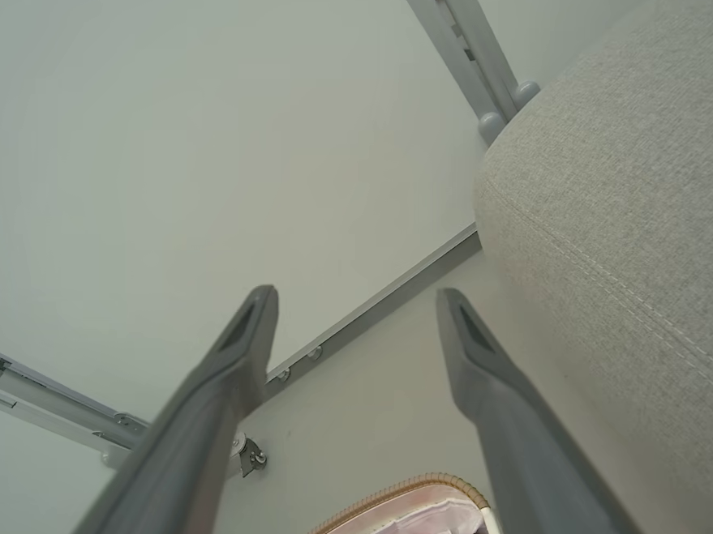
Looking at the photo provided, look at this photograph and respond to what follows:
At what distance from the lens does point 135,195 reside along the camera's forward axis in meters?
0.61

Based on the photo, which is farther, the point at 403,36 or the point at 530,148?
the point at 403,36

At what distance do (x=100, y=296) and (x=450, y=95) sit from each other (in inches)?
27.17

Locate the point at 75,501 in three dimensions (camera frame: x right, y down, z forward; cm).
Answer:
(-49.0, 40.9, 65.6)

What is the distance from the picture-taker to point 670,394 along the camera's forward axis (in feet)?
0.66

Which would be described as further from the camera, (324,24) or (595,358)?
(324,24)

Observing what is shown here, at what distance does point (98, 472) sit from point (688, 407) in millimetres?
891

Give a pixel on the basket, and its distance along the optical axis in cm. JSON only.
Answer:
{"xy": [391, 493], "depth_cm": 43.3}

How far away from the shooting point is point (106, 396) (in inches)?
32.48

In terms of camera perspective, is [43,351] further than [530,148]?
Yes

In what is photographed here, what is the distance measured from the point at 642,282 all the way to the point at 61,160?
2.312 ft

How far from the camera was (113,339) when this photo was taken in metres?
0.75

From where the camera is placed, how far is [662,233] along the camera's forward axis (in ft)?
0.71

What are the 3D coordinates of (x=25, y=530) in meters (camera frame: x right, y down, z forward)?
(-0.515, 0.411, 0.574)

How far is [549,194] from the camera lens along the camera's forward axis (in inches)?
11.72

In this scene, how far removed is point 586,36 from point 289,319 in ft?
2.27

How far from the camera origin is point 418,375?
70.2cm

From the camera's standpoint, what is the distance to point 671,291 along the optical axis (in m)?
0.20
